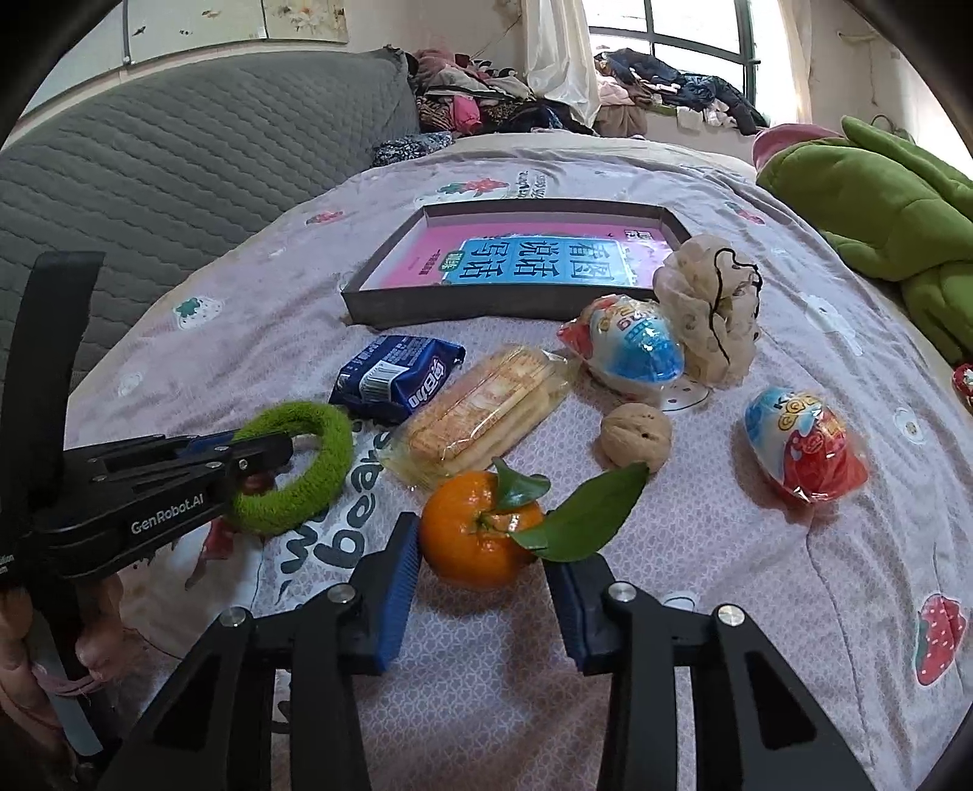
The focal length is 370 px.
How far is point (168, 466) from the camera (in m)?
0.104
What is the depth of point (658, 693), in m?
0.045
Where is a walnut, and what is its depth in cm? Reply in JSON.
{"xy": [637, 432], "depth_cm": 15.1}
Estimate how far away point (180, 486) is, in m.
0.093
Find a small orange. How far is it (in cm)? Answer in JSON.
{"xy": [464, 542], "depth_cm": 10.0}
